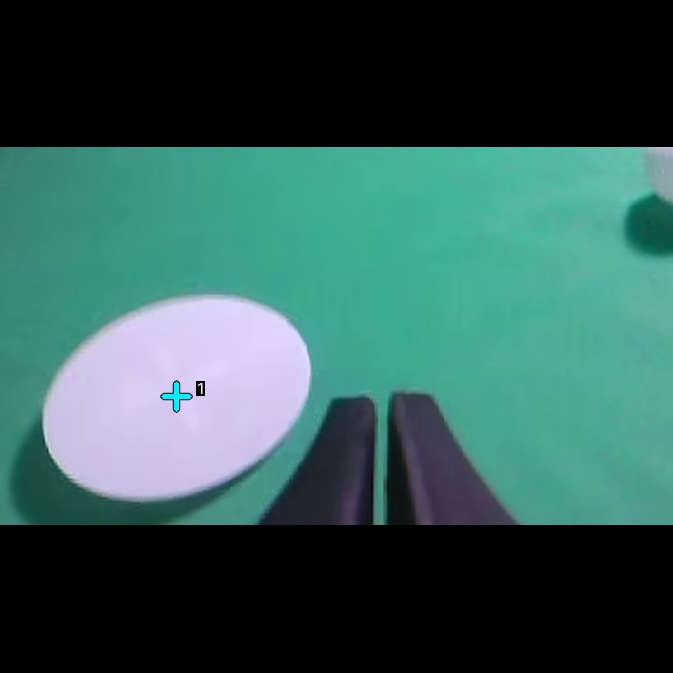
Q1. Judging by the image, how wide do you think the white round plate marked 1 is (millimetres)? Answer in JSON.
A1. {"value_mm": 117}

